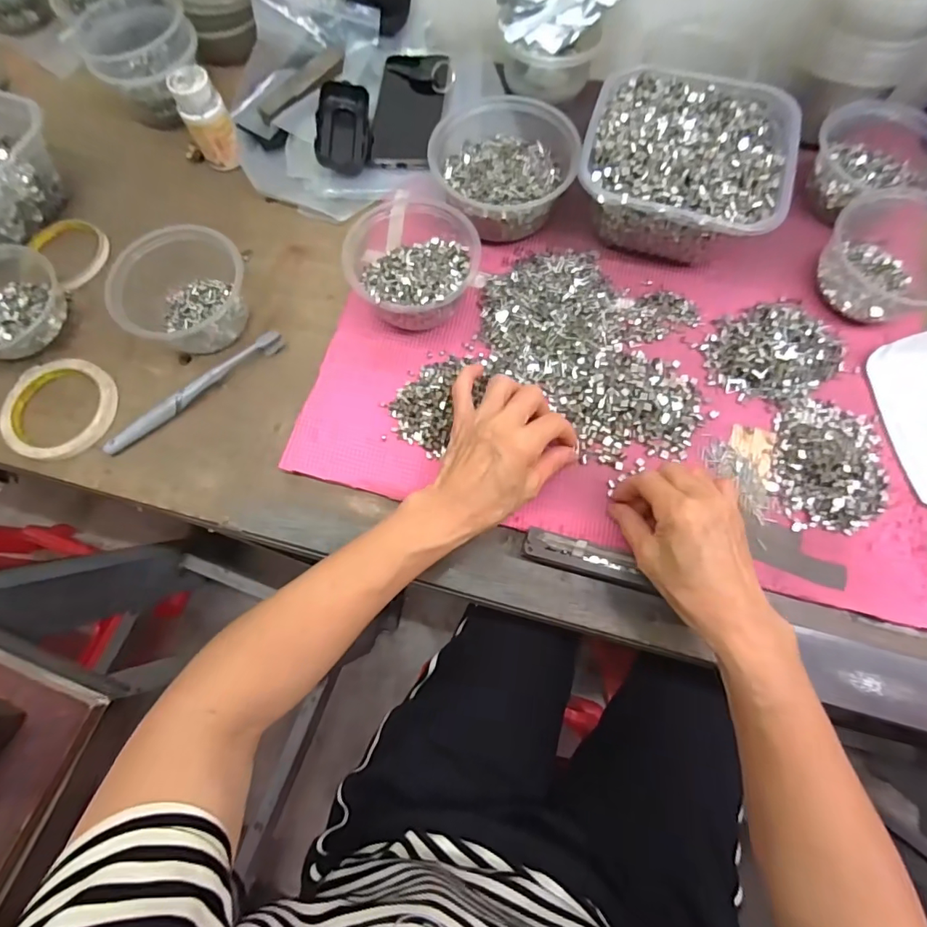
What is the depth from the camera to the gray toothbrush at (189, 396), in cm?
45.5
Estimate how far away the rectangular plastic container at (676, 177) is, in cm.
45.9
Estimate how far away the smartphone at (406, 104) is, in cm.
53.4
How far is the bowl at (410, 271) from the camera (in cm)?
44.0
